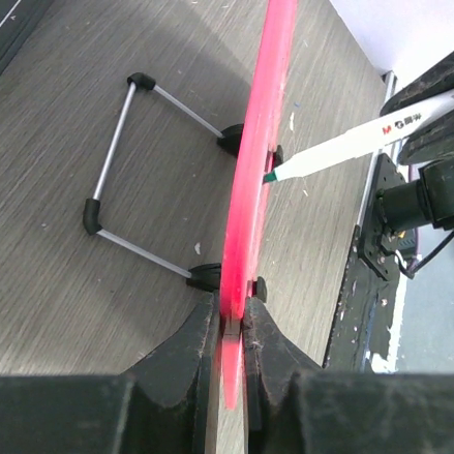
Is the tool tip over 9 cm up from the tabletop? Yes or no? yes
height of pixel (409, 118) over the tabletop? 24 cm
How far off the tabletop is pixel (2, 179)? 0 cm
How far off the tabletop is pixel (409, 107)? 24 cm
